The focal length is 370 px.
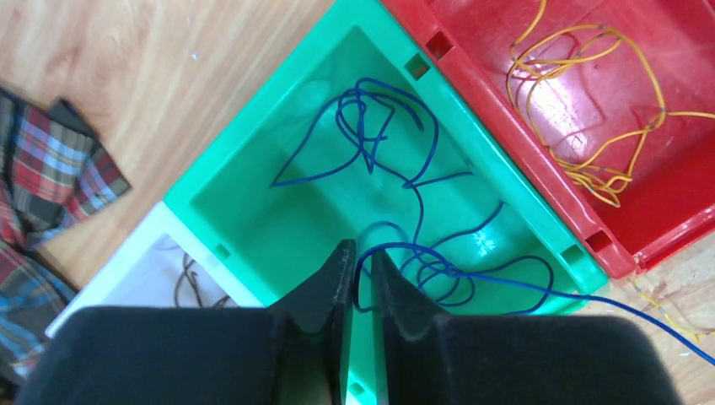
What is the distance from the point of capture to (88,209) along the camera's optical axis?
25.7 cm

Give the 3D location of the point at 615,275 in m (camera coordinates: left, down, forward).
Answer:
(-0.093, 0.025, 0.133)

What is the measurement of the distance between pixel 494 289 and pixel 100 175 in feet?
0.89

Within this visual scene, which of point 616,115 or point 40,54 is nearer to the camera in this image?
point 616,115

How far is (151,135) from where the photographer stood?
23.8 cm

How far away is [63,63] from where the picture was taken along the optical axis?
0.765 ft

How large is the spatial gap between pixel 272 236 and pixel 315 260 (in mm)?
29

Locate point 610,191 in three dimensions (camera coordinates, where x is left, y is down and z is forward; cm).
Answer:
(-12.2, -0.7, 17.9)

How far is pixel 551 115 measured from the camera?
187 mm

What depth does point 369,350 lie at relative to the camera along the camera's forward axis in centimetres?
18.1

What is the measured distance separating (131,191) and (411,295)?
0.794ft

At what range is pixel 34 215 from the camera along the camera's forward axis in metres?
0.27

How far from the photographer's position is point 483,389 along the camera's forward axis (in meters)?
0.03

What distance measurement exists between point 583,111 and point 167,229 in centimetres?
21.0

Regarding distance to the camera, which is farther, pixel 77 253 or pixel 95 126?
pixel 77 253

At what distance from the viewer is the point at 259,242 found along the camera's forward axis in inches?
6.77

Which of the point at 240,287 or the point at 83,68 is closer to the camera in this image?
the point at 240,287

